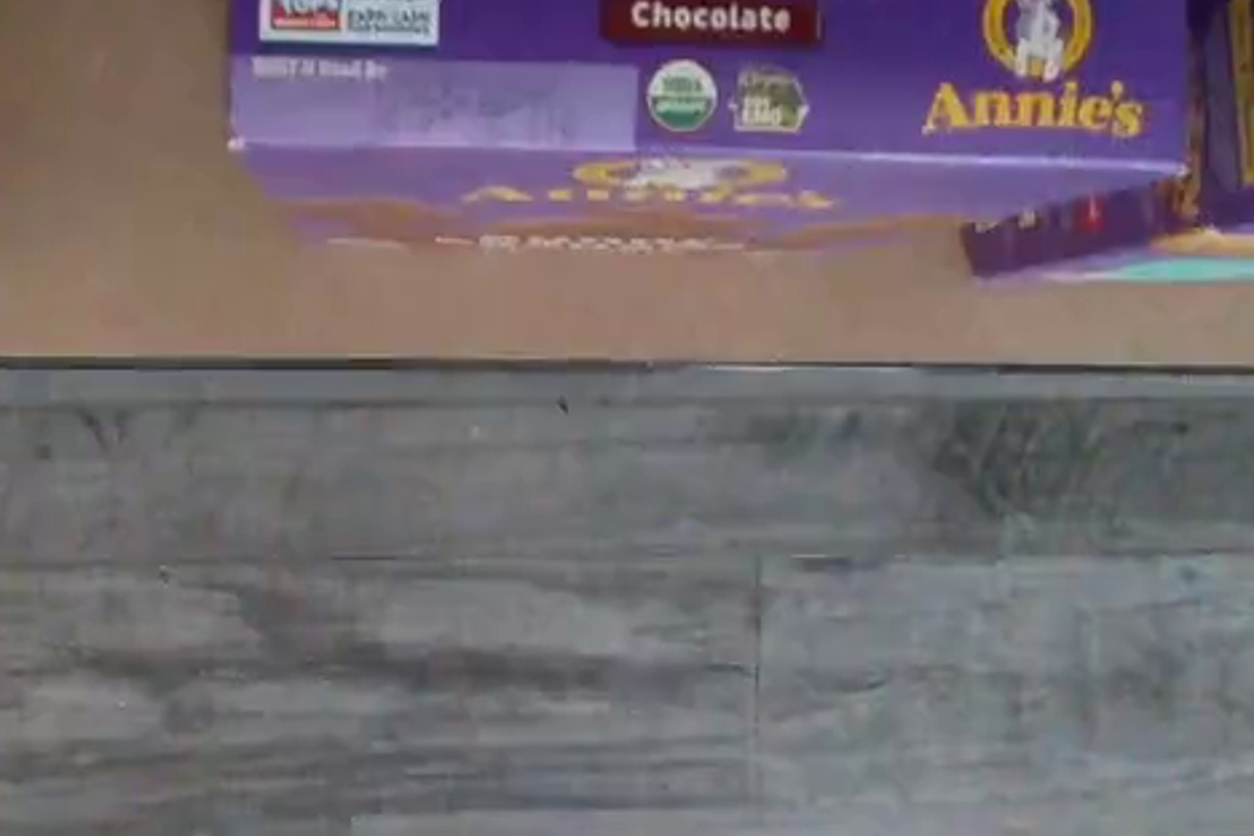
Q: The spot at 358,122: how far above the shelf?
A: Around 20.2 cm
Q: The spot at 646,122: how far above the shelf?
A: Around 20.2 cm
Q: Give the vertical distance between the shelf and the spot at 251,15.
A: Around 20.2 cm
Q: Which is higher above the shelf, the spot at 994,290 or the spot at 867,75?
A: The spot at 867,75
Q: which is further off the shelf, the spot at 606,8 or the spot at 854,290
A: The spot at 606,8
